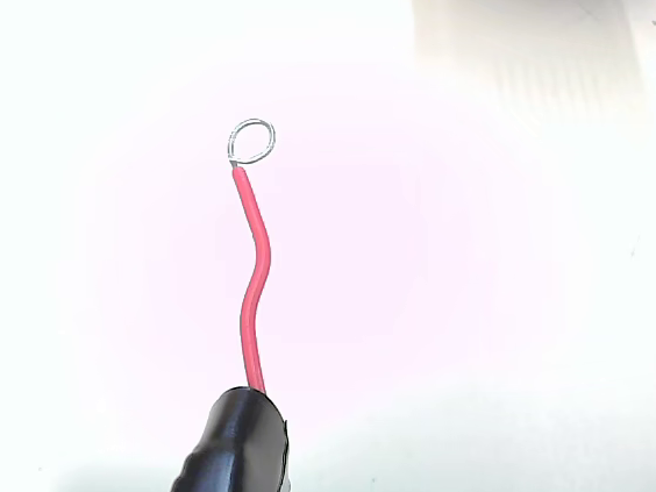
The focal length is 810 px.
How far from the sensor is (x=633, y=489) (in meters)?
0.21

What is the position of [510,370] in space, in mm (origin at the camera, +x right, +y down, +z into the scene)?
(55, 38, 236)

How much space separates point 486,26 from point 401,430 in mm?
158

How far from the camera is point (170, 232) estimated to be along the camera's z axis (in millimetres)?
269

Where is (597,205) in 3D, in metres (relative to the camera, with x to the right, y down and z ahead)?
(0.091, -0.014, 0.257)

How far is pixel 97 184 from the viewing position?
0.28 meters

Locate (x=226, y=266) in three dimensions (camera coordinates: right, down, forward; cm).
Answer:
(-3.3, 0.7, 26.1)

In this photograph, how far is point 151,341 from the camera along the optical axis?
253 millimetres

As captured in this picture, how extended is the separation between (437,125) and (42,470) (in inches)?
7.09

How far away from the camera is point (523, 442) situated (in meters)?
0.23

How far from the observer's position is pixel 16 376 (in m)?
0.25

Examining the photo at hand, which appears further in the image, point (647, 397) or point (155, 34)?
point (155, 34)

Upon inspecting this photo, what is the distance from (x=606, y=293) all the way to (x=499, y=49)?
104mm

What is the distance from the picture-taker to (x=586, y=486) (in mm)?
217

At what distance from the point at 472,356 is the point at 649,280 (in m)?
0.07

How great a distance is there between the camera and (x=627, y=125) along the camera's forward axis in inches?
10.63

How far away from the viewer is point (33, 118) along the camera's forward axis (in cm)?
29.9

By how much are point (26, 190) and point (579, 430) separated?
0.701 feet

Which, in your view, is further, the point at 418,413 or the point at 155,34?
the point at 155,34

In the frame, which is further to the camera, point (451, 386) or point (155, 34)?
point (155, 34)

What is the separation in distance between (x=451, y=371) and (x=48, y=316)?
136mm
